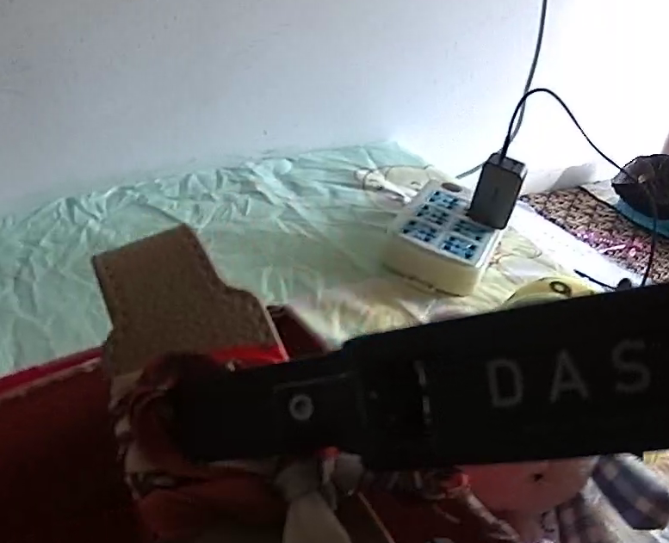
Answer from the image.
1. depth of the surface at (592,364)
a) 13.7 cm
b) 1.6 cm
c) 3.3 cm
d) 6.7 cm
d)
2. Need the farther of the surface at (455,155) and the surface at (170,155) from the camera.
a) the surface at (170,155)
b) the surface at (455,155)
b)
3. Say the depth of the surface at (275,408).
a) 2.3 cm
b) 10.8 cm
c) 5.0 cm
b)
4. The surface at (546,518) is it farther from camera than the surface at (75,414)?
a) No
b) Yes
b)
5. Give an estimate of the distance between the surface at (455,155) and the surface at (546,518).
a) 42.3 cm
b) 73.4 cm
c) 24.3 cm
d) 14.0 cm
b)
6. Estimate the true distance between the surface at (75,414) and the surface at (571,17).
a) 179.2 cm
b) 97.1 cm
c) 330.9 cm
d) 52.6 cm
b)
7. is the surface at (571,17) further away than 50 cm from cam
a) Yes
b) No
a)
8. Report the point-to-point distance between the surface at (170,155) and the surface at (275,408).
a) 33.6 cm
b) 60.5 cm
b)
